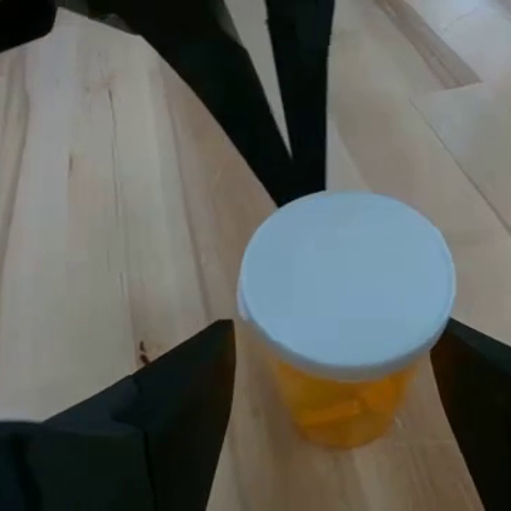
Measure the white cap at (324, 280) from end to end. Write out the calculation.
Physical size ≈ 4.3 cm
Edges: (242, 264), (452, 306)
Apparent size = sqrt((452 - 242)^2 + (306 - 264)^2) = 214 px
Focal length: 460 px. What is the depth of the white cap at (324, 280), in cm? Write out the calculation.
Depth = focal length * physical size / apparent size = 460 * 4.3 / 214 = 9.2 cm
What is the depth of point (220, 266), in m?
0.180
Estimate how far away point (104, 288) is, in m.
0.176
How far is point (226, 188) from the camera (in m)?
0.206
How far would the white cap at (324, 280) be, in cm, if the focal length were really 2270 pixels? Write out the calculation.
Depth = focal length * physical size / apparent size = 2270 * 4.3 / 214 = 45.6 cm
